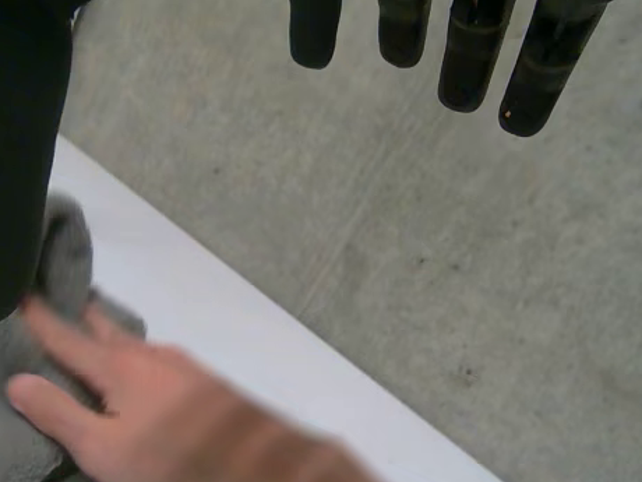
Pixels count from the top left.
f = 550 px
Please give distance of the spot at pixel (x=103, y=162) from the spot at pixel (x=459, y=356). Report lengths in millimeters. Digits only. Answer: 606
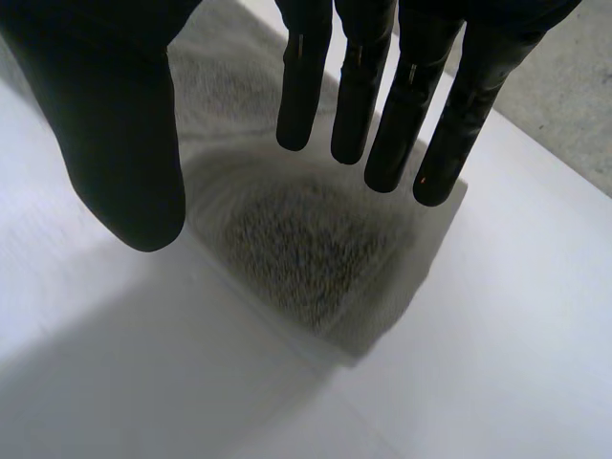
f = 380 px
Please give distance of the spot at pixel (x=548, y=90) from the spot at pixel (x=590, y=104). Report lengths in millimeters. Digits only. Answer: 53
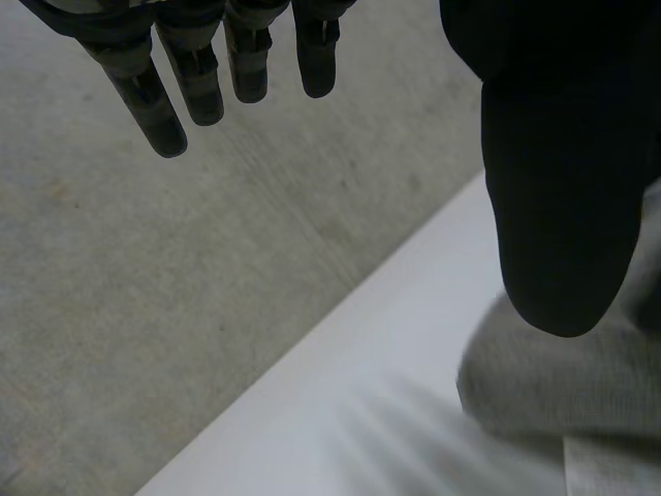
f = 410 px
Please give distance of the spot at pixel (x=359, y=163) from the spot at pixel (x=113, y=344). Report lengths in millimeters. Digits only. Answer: 486
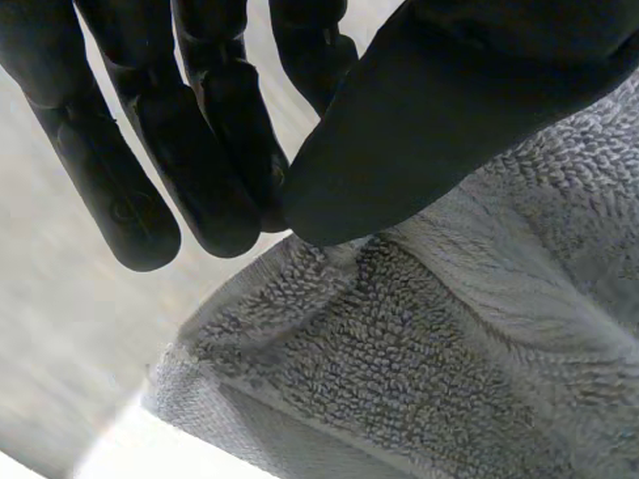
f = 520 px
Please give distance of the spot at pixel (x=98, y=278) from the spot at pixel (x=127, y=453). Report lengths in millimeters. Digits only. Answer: 215
